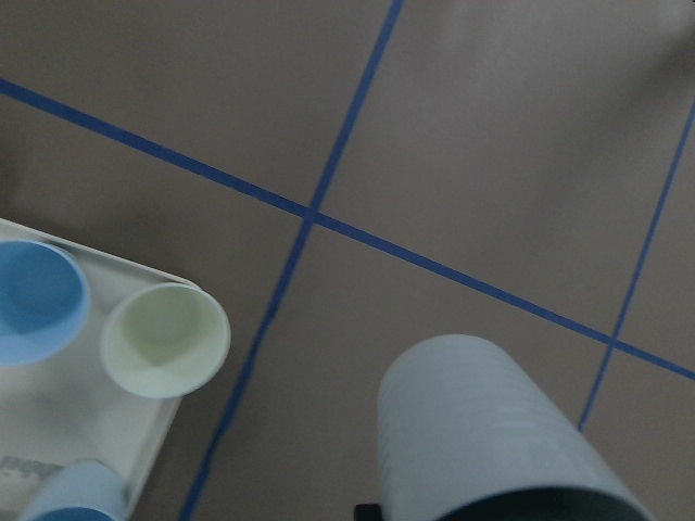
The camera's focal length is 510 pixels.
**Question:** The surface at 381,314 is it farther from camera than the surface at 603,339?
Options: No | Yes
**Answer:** No

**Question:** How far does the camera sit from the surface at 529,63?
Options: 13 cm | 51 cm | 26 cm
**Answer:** 51 cm

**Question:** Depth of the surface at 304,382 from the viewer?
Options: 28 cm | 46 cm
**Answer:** 46 cm

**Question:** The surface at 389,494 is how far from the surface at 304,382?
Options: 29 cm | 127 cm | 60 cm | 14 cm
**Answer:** 29 cm

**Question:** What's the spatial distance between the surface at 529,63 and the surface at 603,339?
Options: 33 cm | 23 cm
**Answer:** 33 cm

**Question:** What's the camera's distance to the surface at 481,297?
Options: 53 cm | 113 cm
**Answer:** 53 cm

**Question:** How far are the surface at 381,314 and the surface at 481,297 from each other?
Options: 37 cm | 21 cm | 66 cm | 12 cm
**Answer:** 12 cm

